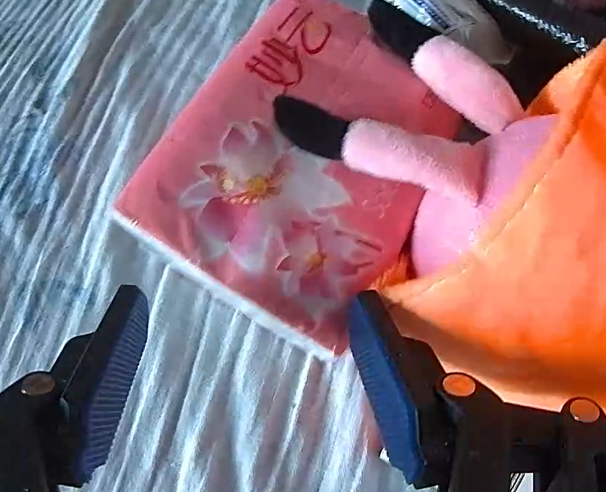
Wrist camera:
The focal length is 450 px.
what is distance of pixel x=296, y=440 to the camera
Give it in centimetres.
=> About 16.5 cm.
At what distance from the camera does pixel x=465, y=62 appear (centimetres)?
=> About 13.3 cm.
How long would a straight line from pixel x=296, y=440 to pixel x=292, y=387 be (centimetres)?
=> About 2.2 cm.
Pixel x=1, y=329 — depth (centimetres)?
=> About 16.5 cm.
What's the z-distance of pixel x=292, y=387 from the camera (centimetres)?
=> About 17.1 cm.
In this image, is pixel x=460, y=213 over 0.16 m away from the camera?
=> No.
